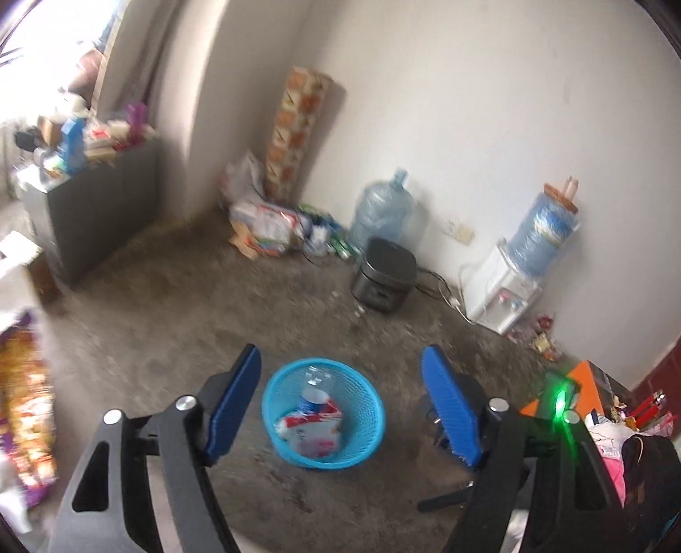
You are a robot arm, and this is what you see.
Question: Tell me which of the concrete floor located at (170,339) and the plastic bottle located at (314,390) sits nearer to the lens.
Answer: The plastic bottle, it seems.

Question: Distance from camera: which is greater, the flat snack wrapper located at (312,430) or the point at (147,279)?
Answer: That's the point at (147,279).

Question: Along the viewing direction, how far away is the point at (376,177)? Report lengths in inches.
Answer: About 54.2 in from the camera.

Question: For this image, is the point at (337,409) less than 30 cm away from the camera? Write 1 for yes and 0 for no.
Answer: 0

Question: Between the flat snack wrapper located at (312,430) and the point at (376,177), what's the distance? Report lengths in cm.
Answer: It comes to 122.9 cm.

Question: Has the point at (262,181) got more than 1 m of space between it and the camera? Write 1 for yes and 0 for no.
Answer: 1

